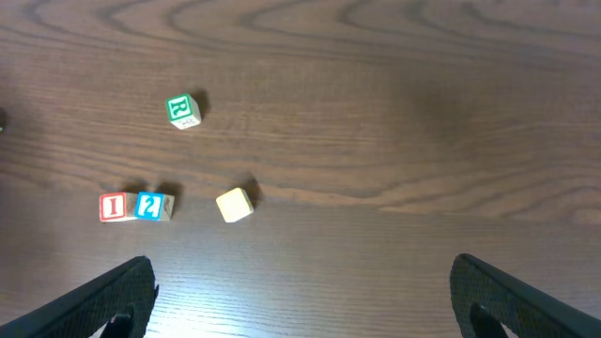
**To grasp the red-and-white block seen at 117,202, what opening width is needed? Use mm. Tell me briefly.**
Maybe 38 millimeters.

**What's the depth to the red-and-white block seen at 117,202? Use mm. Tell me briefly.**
346 millimeters, roughly.

